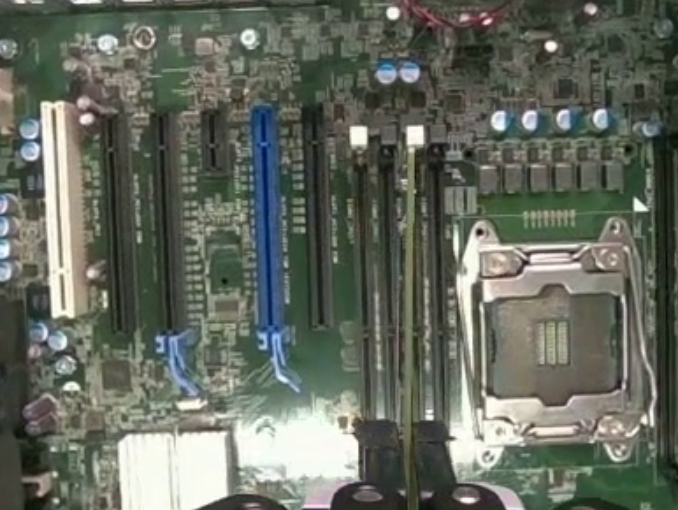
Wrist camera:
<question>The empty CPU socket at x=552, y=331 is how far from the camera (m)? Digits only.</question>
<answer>0.285</answer>
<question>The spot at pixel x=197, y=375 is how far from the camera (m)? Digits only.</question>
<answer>0.296</answer>
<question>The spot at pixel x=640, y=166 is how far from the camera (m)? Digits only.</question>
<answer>0.281</answer>
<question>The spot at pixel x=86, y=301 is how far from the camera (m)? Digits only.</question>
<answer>0.293</answer>
